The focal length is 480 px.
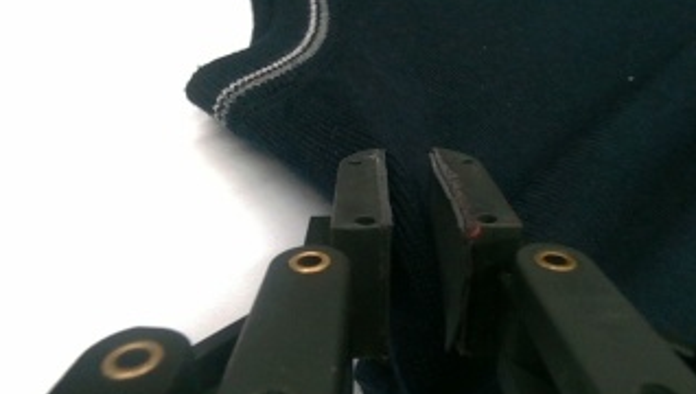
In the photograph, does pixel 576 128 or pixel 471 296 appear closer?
pixel 471 296

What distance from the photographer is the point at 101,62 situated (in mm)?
199

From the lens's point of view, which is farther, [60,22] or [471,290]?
[60,22]

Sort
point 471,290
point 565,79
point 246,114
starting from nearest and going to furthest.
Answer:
point 471,290 → point 246,114 → point 565,79

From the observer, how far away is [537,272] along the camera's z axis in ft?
0.24

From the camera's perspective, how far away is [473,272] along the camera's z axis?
8.8 centimetres

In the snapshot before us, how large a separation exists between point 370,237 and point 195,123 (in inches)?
4.63

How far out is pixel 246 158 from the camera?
0.565 feet

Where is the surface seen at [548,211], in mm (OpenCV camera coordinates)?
(72, 5, 165)

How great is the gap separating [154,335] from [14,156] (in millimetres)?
142

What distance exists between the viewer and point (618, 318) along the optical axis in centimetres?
6.3

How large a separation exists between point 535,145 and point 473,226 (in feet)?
0.34

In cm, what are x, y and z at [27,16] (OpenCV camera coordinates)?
(-13.5, -7.6, 21.4)

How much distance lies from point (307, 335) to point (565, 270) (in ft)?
0.14

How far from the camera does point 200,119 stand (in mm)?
182

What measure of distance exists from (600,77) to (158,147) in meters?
0.18

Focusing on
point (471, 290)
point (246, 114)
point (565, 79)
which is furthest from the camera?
point (565, 79)

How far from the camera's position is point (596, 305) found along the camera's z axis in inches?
2.59

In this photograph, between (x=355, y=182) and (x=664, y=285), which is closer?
(x=355, y=182)

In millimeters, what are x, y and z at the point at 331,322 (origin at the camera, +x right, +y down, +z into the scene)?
(-2, 17, 65)

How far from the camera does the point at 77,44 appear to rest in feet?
0.67

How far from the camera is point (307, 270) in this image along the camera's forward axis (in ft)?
0.25

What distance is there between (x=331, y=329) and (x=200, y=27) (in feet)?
0.60
